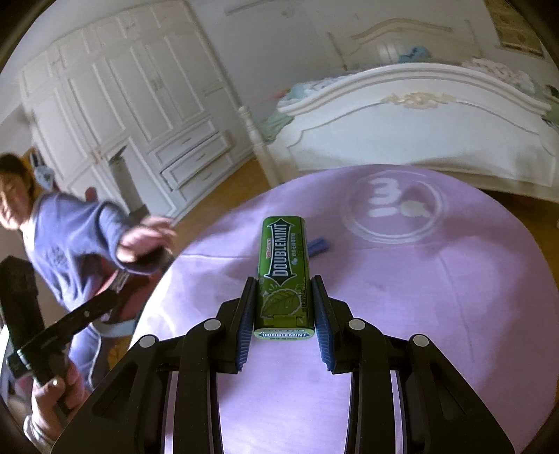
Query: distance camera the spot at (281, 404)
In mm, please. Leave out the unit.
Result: 143
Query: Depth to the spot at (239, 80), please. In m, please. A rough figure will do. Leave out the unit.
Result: 2.22
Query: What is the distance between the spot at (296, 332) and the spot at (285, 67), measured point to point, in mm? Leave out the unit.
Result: 3031
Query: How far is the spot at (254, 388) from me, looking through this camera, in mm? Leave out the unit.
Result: 163
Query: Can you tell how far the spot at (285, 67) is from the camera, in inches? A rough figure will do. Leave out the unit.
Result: 86
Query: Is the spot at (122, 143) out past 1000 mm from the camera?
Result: Yes
